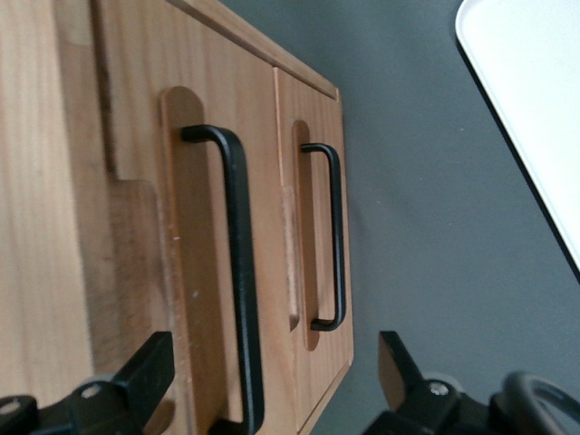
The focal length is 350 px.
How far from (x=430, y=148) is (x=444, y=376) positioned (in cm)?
26.2

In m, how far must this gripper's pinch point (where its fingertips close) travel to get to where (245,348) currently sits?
0.024

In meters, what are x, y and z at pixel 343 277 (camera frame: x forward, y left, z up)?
(0.321, -0.045, -0.055)

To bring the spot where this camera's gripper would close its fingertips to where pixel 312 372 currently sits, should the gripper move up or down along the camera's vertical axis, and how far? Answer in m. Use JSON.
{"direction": "down", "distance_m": 0.091}

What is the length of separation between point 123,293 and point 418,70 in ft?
1.197

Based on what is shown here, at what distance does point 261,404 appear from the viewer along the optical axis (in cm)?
17.9

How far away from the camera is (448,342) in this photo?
39.6 centimetres

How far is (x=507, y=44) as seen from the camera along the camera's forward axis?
334 mm

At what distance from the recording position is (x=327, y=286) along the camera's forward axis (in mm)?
356

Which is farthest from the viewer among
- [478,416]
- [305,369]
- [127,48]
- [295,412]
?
[305,369]

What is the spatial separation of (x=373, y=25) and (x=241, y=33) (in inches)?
9.04

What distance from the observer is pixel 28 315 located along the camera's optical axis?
150mm

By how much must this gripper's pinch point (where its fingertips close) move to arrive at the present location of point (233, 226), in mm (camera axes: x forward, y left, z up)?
(9, 19, 50)

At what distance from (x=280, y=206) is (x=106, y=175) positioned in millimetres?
148

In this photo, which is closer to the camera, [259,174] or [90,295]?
[90,295]

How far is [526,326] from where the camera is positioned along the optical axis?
359 mm

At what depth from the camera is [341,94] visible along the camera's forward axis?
1.369 ft

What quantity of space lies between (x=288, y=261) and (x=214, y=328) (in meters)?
0.102

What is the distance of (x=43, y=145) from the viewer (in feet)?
0.432

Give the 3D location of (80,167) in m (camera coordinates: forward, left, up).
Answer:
(0.129, 0.080, 0.019)

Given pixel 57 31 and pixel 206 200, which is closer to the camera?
pixel 57 31

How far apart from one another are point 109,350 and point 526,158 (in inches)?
14.93

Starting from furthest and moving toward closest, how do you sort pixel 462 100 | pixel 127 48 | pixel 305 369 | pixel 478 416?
pixel 462 100 > pixel 305 369 > pixel 127 48 > pixel 478 416

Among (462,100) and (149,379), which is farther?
(462,100)

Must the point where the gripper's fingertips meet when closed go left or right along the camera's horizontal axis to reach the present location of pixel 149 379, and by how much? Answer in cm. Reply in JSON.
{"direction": "left", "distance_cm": 4.0}

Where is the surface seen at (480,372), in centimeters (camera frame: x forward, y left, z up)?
(38.3, -20.7, -17.1)

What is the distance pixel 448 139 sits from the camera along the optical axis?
37.2 cm
